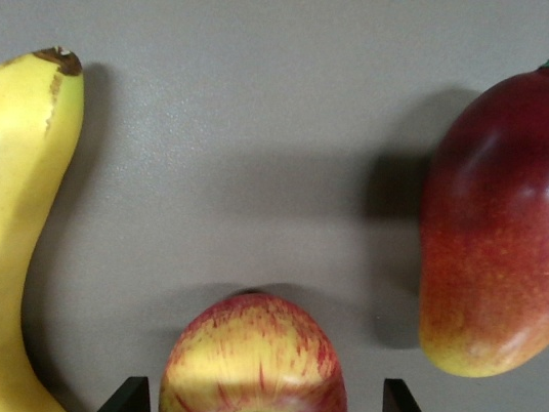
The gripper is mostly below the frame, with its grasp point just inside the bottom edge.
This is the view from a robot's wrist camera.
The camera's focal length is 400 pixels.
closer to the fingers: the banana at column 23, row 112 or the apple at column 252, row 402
The apple.

